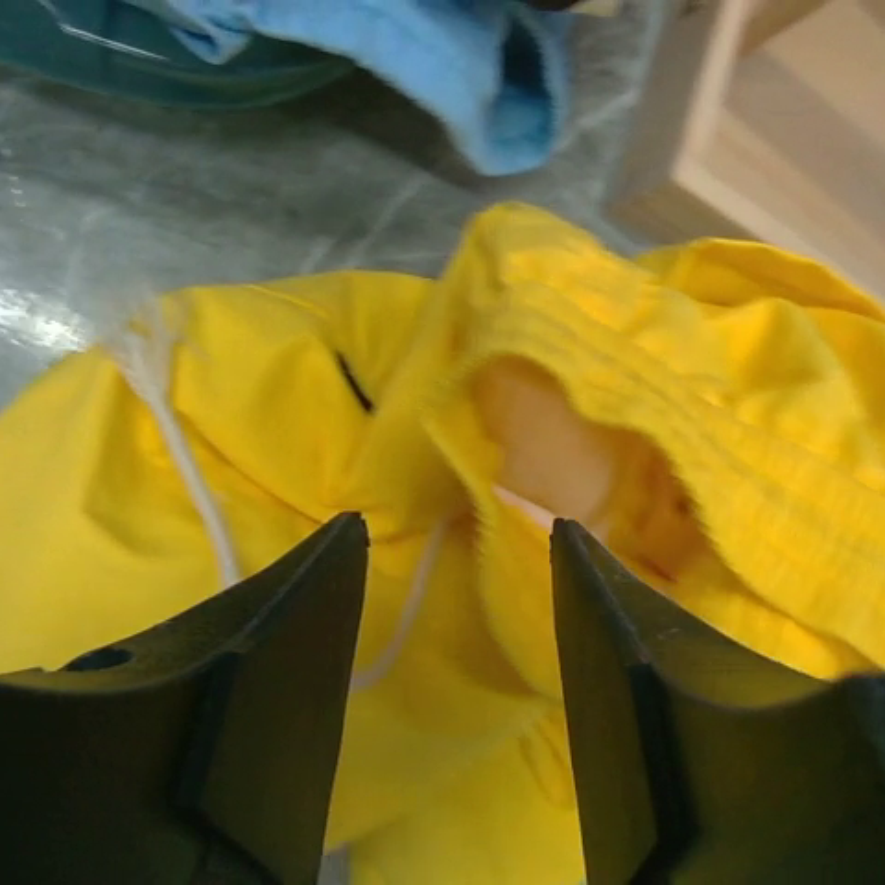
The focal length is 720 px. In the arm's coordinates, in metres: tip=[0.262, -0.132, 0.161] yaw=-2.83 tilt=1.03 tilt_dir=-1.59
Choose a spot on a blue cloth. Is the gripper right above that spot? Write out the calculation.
Blue cloth: pixel (480, 63)
Going straight down, the gripper lands at: (287, 512)
Error right in the image ≈ 0.032 m
Error up in the image ≈ 0.141 m
Image right, in the arm's axes = (cos(yaw), sin(yaw)) = (cos(-2.83), sin(-2.83)) = (-0.952, -0.307)
Image up, in the arm's axes = (-sin(yaw), cos(yaw)) = (0.307, -0.952)
Move = error right · image right + error up · image up = 0.032 · (-0.952, -0.307) + 0.141 · (0.307, -0.952) = (0.013, -0.144) m
New position = tip + move = (0.262, -0.132) + (0.013, -0.144) = (0.275, -0.276) m
Length of the move = √(0.013² + (-0.144)²) = 0.145 m
Lined up (within 0.02 m)? 0.145 ≥ 0.02, so no
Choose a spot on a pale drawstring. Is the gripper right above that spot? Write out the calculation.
Pale drawstring: pixel (141, 354)
Going straight down, the gripper lands at: (287, 512)
Error right in the image ≈ -0.057 m
Error up in the image ≈ 0.048 m
Image right, in the arm's axes = (cos(yaw), sin(yaw)) = (cos(-2.83), sin(-2.83)) = (-0.952, -0.307)
Image up, in the arm's axes = (-sin(yaw), cos(yaw)) = (0.307, -0.952)
Move = error right · image right + error up · image up = -0.057 · (-0.952, -0.307) + 0.048 · (0.307, -0.952) = (0.069, -0.028) m
New position = tip + move = (0.262, -0.132) + (0.069, -0.028) = (0.331, -0.160) m
Length of the move = √(0.069² + (-0.028)²) = 0.074 m
Lined up (within 0.02 m)? 0.074 ≥ 0.02, so no
